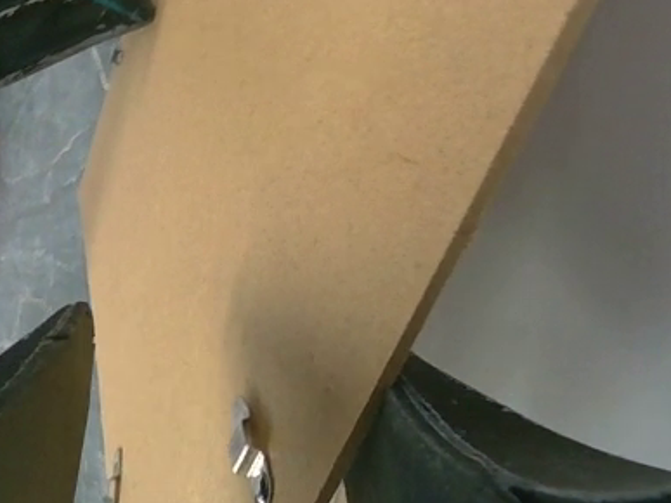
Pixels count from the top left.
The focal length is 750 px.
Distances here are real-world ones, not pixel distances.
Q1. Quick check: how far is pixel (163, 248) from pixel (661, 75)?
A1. 5.4 inches

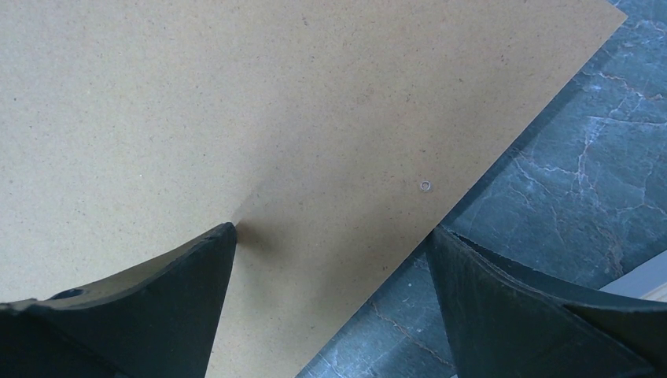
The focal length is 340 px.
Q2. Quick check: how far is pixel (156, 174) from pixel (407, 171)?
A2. 4.8 inches

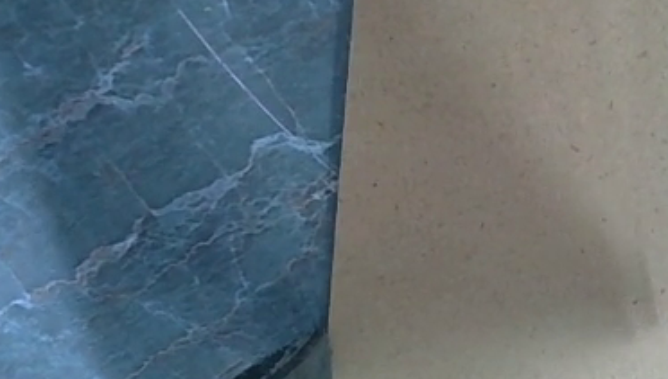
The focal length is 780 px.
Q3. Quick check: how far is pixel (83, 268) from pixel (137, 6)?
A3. 1.8 inches

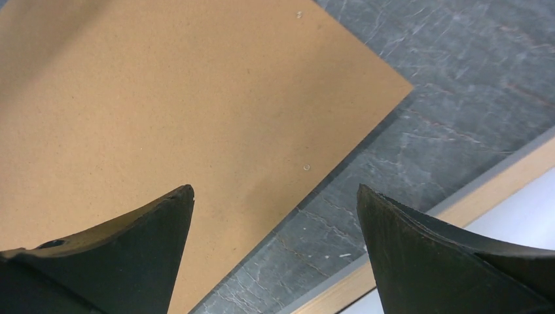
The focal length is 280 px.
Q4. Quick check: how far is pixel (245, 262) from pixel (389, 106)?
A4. 6.1 inches

